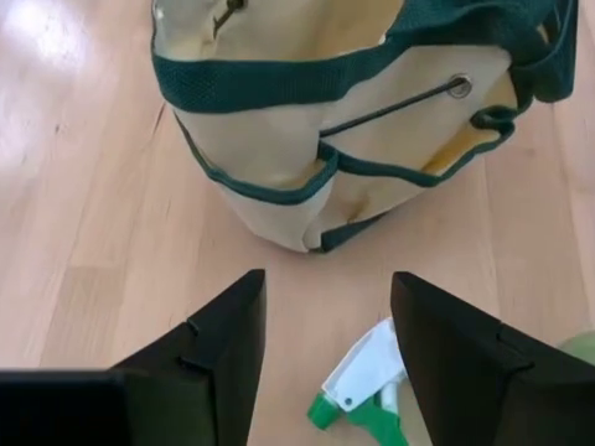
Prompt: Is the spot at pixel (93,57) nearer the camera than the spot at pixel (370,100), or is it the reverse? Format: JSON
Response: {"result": "spot at pixel (370,100)"}

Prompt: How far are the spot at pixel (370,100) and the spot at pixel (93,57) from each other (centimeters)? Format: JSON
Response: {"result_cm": 30.1}

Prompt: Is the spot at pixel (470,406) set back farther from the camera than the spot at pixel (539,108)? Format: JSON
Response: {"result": false}

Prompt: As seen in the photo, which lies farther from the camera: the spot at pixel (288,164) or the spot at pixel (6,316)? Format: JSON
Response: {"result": "spot at pixel (6,316)"}

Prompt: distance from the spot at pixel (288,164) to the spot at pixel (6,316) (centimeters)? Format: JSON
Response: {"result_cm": 23.6}

